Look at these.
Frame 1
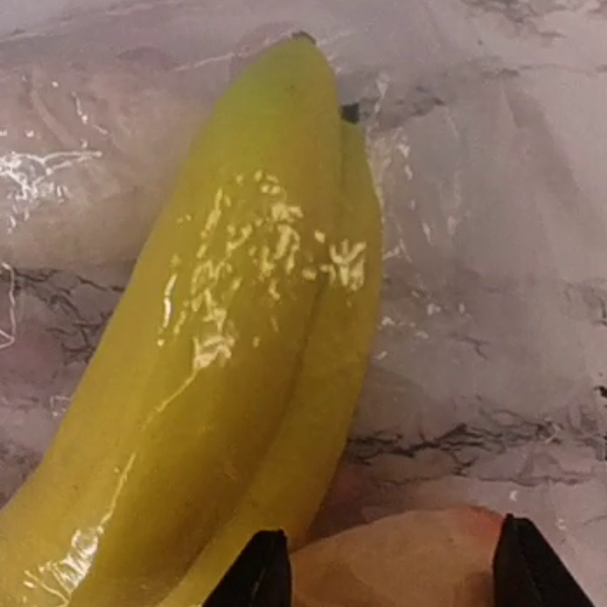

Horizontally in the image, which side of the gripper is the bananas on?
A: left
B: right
A
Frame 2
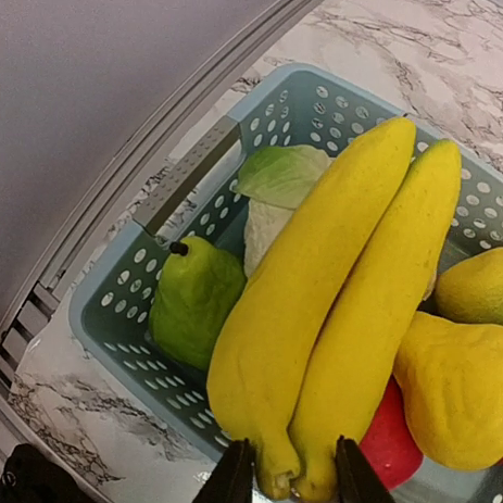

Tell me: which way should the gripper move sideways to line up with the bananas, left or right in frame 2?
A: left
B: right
B
